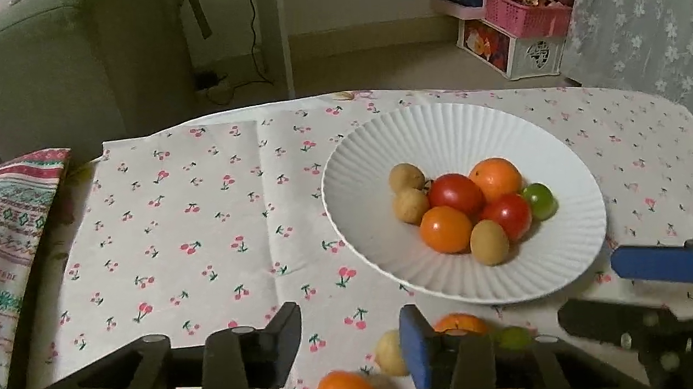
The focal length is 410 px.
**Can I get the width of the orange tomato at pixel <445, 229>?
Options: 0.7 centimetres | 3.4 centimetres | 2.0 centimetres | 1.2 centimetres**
3.4 centimetres

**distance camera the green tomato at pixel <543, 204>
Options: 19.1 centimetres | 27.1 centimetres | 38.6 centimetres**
27.1 centimetres

